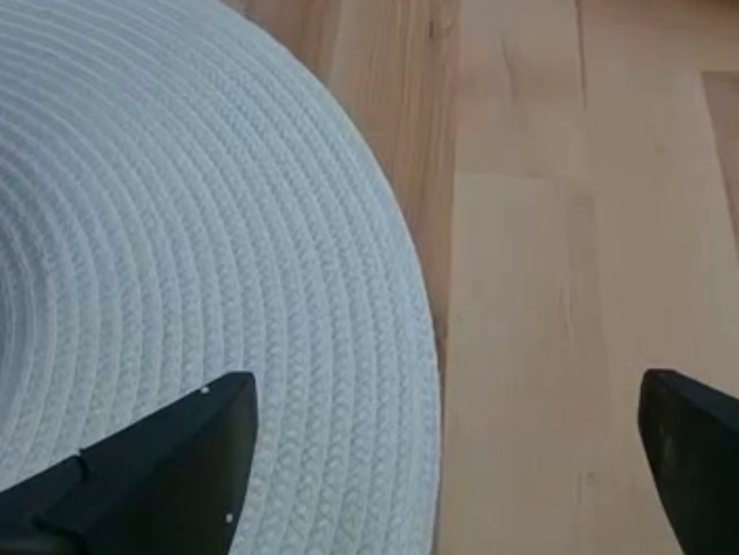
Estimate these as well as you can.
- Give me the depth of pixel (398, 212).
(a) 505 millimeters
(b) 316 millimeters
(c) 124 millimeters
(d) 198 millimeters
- (d)
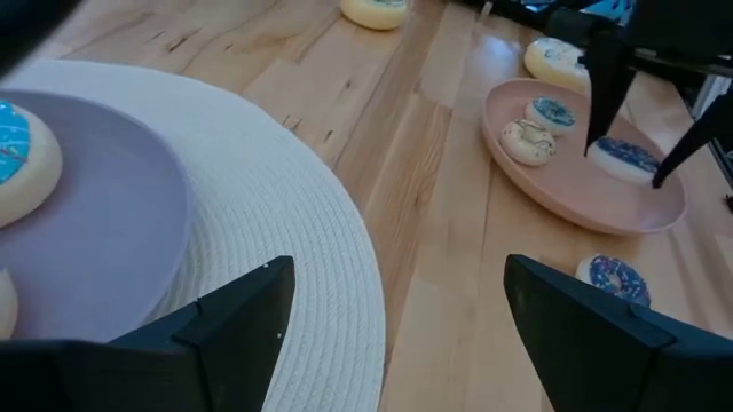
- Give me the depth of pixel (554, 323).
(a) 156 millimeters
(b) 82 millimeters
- (b)
